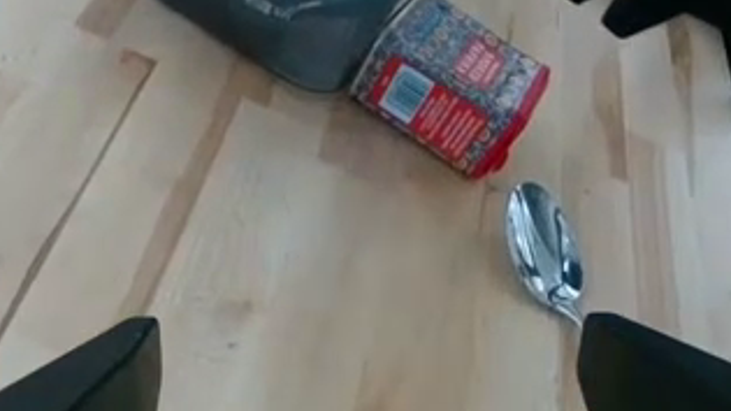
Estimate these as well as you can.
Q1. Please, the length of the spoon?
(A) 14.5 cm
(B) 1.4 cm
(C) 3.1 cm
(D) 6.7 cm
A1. D

